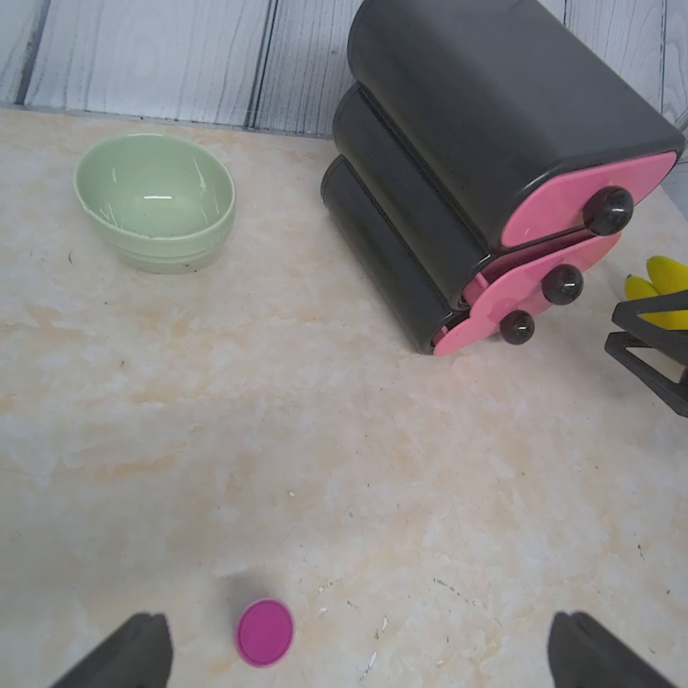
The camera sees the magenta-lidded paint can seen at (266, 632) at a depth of 226 mm.
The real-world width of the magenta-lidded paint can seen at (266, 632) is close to 31 mm.
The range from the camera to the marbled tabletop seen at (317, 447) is 312 mm.
